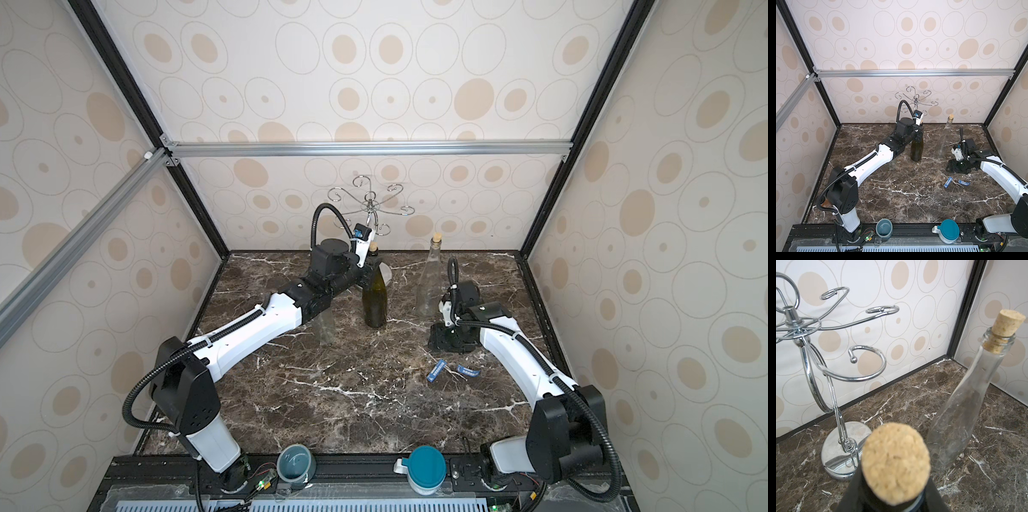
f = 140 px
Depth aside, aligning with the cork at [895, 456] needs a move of 0.2 cm right and 3.7 cm up.
